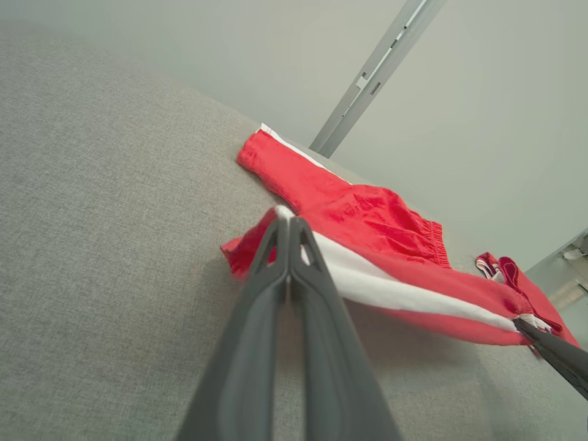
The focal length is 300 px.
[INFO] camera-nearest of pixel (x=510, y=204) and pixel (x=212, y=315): pixel (x=212, y=315)
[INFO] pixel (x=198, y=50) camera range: 26.1 in
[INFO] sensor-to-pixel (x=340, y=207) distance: 14.3 in
